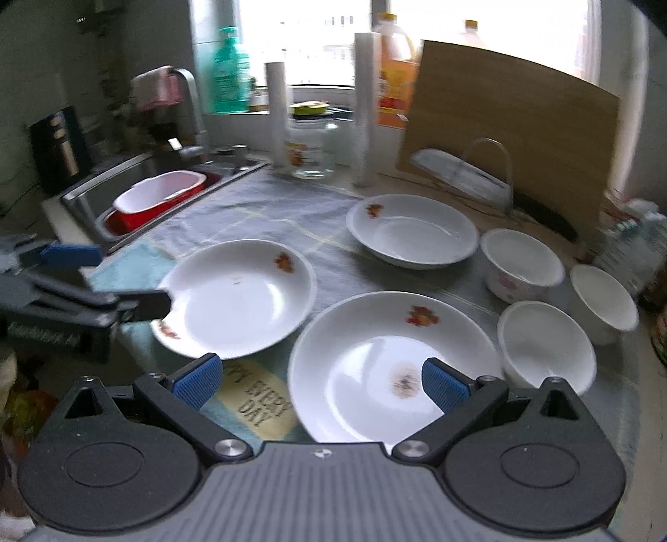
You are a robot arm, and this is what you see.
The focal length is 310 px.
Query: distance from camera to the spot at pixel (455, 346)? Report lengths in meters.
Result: 0.268 m
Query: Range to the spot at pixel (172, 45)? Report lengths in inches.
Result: 27.7 in
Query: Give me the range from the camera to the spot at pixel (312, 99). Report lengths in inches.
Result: 28.3 in
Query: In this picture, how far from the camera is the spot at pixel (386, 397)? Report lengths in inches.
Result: 9.6 in
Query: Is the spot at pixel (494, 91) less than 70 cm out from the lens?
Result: yep
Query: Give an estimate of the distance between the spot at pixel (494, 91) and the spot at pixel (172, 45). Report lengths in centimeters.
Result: 97.4 cm
